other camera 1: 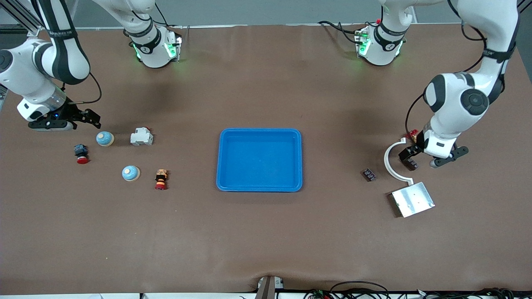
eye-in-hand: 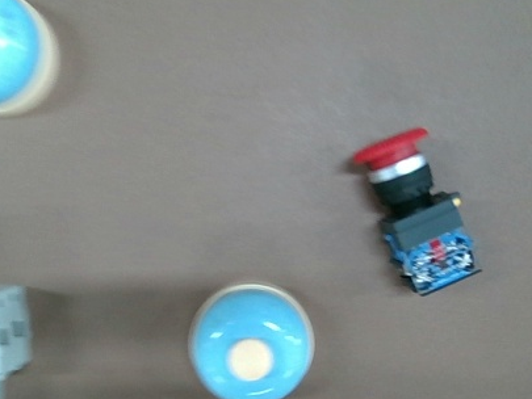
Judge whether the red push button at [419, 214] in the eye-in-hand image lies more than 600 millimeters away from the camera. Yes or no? no
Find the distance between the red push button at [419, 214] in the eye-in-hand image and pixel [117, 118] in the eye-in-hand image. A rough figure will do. about 162 millimeters
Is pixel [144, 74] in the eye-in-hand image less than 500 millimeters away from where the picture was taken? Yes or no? yes
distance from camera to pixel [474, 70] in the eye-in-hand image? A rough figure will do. about 274 millimeters
